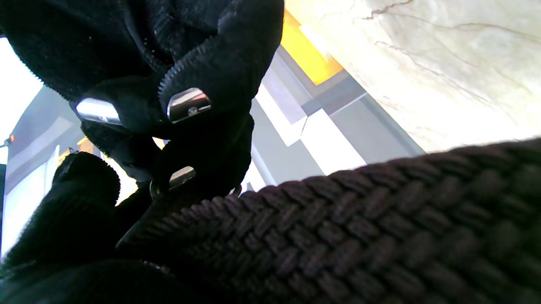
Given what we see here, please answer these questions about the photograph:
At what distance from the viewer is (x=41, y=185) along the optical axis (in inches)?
28.77

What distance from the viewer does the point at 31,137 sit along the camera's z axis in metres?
0.862

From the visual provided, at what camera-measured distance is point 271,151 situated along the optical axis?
46.8 cm

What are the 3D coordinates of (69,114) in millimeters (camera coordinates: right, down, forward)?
(-688, -160, 806)

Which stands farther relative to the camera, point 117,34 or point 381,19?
point 381,19

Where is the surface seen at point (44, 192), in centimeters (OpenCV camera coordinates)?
(-68.3, 10.2, 70.9)

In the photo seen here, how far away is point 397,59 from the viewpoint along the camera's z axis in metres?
0.265

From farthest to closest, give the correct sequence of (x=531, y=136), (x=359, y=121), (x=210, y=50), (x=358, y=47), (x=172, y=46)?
(x=359, y=121), (x=358, y=47), (x=531, y=136), (x=172, y=46), (x=210, y=50)

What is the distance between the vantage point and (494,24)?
13.4 centimetres

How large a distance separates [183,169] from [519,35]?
192 mm

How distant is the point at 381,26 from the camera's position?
0.247 meters

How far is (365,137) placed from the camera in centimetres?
42.1

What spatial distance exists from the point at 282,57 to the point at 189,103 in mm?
511

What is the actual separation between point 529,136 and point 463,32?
90 millimetres

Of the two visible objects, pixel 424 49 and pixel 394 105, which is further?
pixel 394 105

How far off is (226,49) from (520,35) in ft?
0.547

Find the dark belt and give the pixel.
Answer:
[359, 227]

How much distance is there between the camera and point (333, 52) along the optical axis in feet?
1.541
